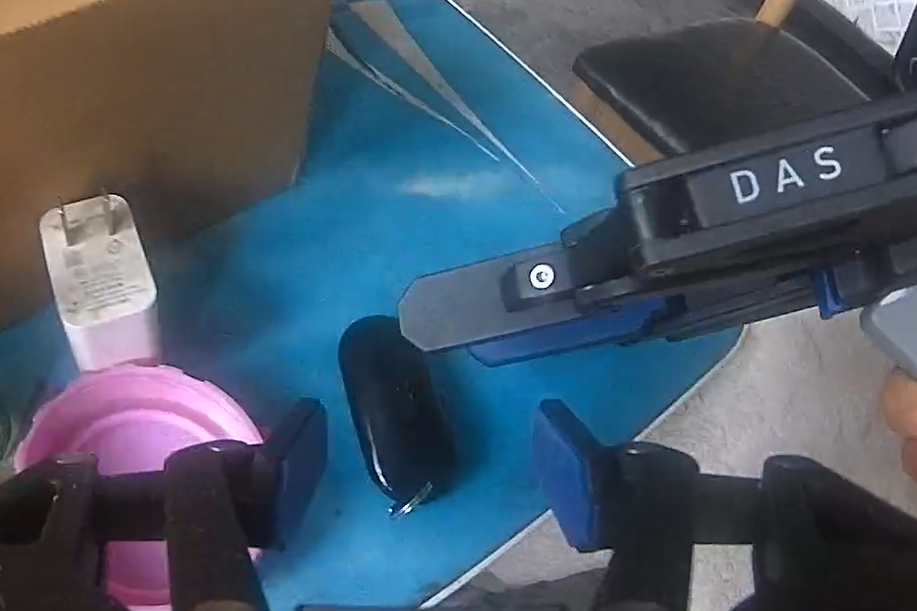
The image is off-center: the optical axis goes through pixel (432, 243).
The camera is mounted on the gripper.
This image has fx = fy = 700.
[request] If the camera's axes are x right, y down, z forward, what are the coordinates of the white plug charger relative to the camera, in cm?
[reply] [-8.6, 0.8, 17.0]
